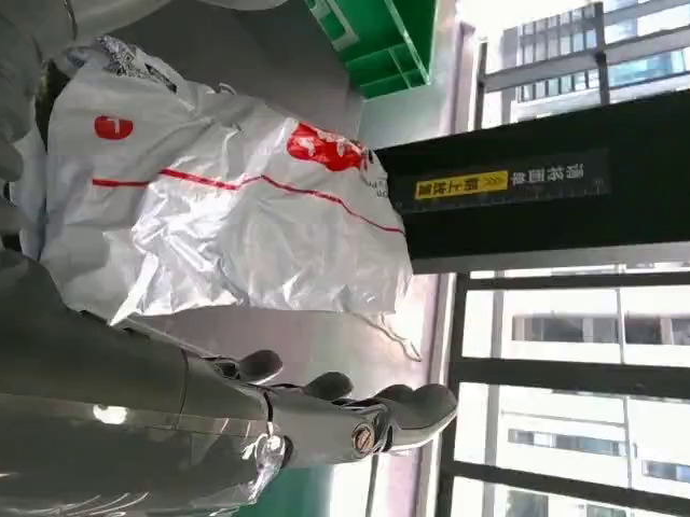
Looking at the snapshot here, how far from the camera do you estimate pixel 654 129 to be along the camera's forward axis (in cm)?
40.6

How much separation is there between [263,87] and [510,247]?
0.956ft

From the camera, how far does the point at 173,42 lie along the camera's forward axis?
1.194 ft

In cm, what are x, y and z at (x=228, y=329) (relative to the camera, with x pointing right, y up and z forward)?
(-10.6, -6.4, 41.7)

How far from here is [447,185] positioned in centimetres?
48.5

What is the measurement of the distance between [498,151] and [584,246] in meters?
0.133

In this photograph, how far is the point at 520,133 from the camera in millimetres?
469

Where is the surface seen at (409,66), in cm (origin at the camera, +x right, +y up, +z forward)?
(8.9, 26.9, 65.5)

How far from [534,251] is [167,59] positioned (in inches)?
13.53

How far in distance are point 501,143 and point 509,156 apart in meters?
0.019

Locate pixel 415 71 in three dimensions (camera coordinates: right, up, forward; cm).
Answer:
(9.9, 26.4, 66.0)

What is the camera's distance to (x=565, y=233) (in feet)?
1.339

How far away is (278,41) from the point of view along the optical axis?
507mm

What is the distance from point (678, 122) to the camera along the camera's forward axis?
1.308 ft

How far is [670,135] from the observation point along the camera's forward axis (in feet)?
1.305

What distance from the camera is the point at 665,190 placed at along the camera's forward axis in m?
0.383
